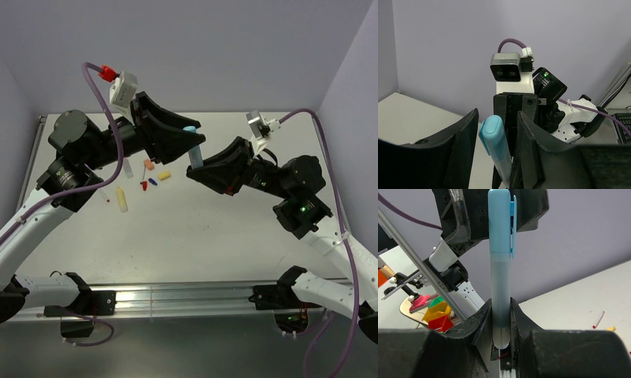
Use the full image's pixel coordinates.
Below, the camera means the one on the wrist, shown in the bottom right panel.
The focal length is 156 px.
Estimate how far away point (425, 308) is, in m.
1.346
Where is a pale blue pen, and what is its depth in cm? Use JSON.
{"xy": [498, 287], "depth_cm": 11.3}
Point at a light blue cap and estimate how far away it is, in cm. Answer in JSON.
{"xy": [499, 220], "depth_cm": 9.8}
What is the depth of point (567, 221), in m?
0.704
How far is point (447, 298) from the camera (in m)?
0.804
